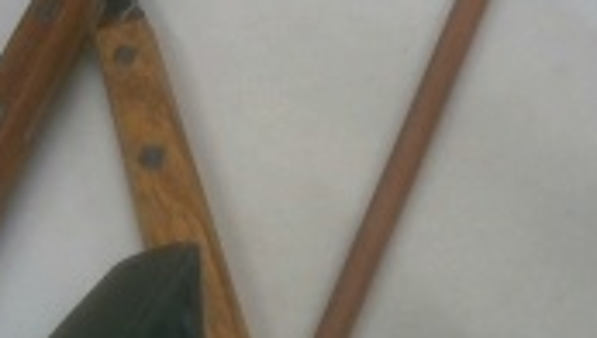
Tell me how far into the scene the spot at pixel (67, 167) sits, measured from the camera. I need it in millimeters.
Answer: Approximately 174 millimetres.
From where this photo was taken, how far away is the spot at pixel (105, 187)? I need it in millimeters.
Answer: Roughly 171 millimetres.
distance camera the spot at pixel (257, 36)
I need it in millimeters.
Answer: 187 millimetres from the camera.
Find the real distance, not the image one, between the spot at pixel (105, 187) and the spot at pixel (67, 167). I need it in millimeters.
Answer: Close to 11 millimetres.
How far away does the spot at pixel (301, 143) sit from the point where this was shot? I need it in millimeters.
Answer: Somewhere near 173 millimetres.
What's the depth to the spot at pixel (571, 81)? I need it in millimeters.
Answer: Close to 174 millimetres.
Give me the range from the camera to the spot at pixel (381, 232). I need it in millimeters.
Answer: Around 160 millimetres.
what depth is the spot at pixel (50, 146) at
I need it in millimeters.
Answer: That's 177 millimetres.
